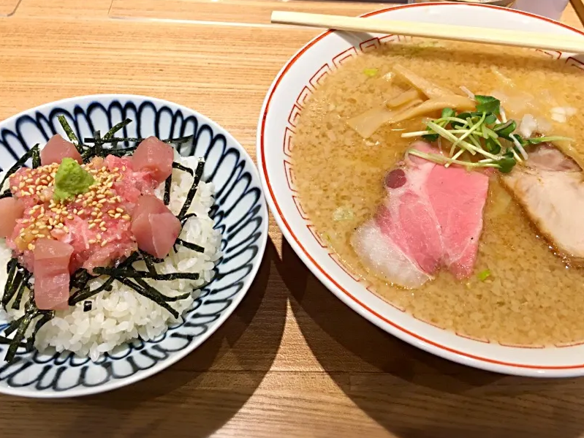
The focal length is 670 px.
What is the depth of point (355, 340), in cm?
35.0
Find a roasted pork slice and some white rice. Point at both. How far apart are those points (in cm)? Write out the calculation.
Roasted pork slice: pixel (424, 222), depth ≈ 33.8 cm
White rice: pixel (121, 299), depth ≈ 33.4 cm
Gap across the image ≈ 15.7 cm
Depth gap = 33.8 - 33.4 = 0.4 cm
Total distance = sqrt(gap across the image^2 + depth gap^2) = sqrt(15.7^2 + 0.4^2) = 15.7 cm
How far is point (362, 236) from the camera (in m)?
0.332
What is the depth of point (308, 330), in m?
0.354
